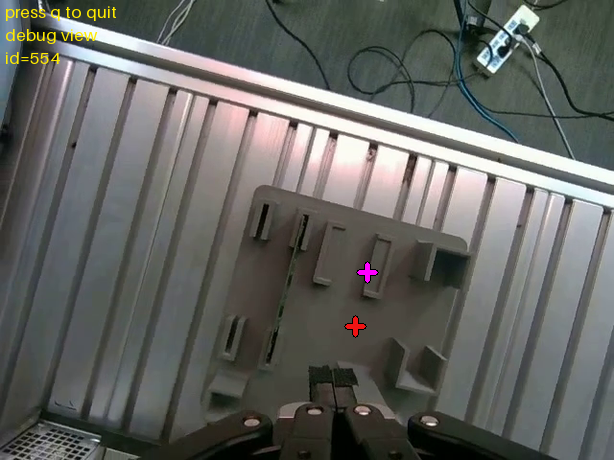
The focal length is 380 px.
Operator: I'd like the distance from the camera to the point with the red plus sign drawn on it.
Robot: 354 mm
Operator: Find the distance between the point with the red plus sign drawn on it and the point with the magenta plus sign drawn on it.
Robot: 52 mm
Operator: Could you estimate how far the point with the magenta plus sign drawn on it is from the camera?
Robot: 351 mm
